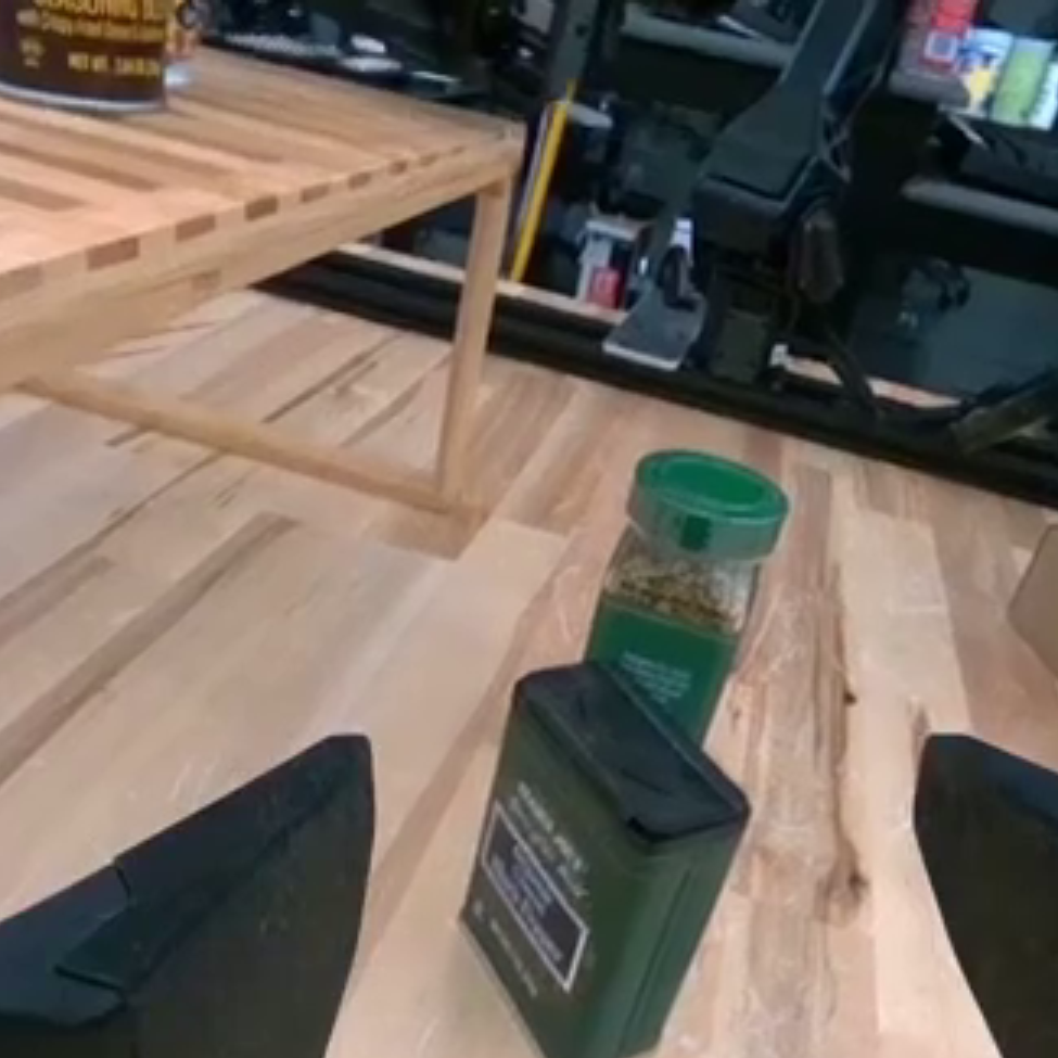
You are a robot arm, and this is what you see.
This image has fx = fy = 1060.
Query: I'm about to grab the lid at (704,502). How wide is it?
1) 6 cm
2) 3 cm
3) 4 cm
Result: 3)
Query: What's the camera depth reading for the lid at (704,502)?
1) 29 cm
2) 17 cm
3) 49 cm
Result: 1)
